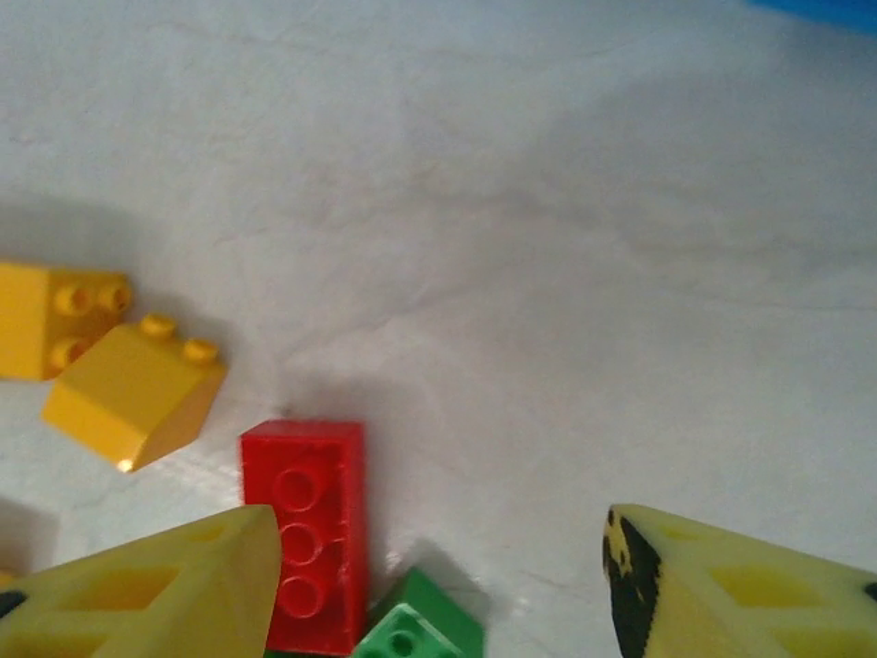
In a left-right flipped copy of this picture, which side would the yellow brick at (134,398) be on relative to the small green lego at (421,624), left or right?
right
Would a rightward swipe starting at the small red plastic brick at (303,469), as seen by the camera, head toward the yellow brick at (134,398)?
no
